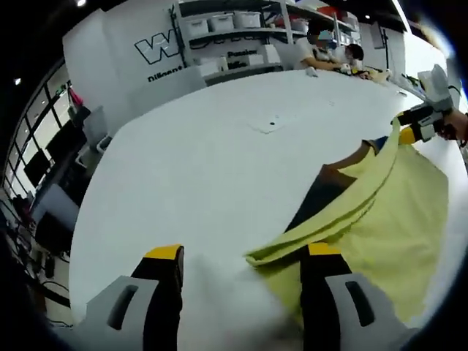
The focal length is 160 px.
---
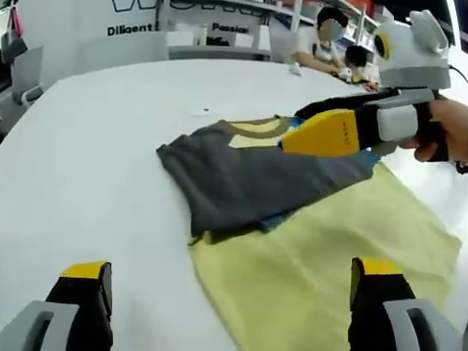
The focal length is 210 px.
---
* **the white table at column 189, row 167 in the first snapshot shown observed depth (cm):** 23.6
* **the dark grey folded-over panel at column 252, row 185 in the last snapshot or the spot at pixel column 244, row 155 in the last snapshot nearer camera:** dark grey folded-over panel at column 252, row 185 in the last snapshot
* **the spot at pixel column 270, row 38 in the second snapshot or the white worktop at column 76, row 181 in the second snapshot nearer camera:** white worktop at column 76, row 181 in the second snapshot
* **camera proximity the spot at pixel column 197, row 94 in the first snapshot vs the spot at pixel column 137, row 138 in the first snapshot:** spot at pixel column 137, row 138 in the first snapshot
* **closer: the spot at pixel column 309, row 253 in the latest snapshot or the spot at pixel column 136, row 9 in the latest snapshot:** spot at pixel column 309, row 253 in the latest snapshot
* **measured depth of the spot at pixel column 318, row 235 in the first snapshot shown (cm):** 11.0
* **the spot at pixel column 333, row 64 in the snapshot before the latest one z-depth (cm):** 82.1
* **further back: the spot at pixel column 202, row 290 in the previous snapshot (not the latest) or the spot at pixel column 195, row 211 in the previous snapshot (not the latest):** spot at pixel column 195, row 211 in the previous snapshot (not the latest)
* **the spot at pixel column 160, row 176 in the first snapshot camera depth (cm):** 23.6
